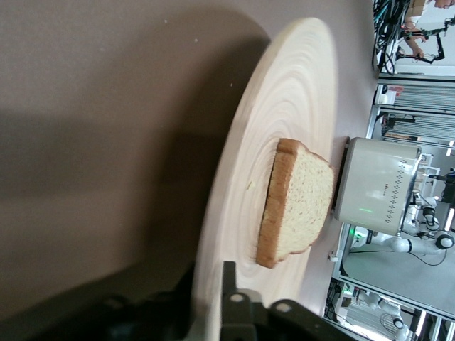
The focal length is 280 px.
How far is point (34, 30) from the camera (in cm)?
8.6
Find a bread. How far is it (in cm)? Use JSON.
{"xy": [298, 198], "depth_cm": 23.4}
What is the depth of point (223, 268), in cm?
14.7
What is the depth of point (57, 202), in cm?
10.3
